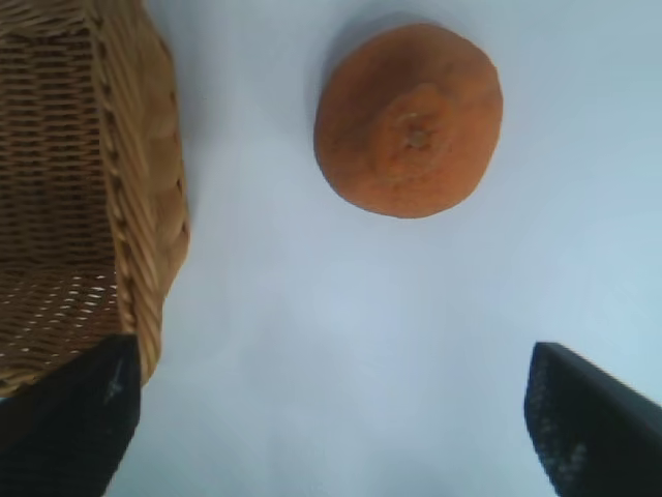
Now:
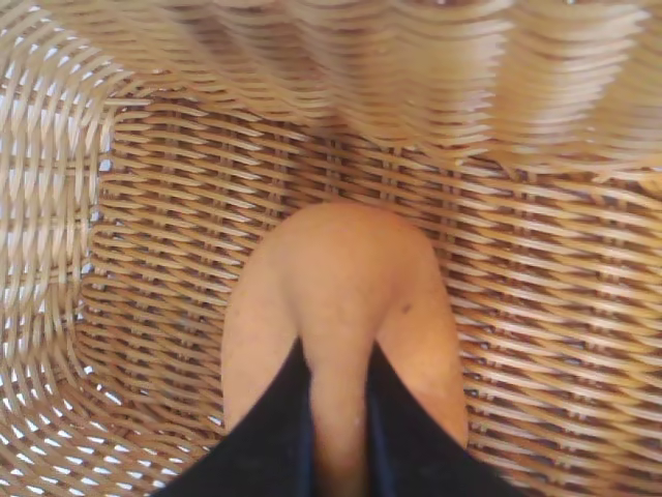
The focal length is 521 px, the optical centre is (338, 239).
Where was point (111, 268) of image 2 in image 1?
out of view
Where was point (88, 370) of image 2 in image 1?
out of view
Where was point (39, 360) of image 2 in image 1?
out of view
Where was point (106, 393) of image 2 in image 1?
out of view
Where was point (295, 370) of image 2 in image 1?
on the gripper
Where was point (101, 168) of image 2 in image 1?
out of view
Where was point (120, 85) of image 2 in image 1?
out of view
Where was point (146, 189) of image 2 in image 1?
out of view
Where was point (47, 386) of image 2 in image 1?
out of view
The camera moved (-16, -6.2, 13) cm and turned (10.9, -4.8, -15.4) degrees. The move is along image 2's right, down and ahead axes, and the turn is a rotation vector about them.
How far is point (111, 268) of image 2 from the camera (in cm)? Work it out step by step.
Same point in image 1: out of view, so can't triangulate
Estimated depth ≈ 20.9 cm
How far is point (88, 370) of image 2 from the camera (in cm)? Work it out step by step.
Same point in image 1: out of view, so can't triangulate
Estimated depth ≈ 21.6 cm
